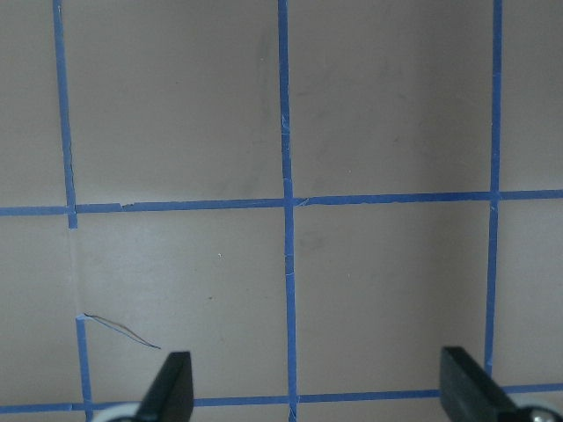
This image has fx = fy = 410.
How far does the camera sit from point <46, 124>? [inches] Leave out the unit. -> 17.9
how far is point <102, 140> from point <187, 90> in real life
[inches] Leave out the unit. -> 4.3
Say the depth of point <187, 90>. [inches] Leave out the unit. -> 17.8
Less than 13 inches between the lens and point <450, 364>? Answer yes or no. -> yes
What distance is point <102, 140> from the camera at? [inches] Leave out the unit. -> 18.0
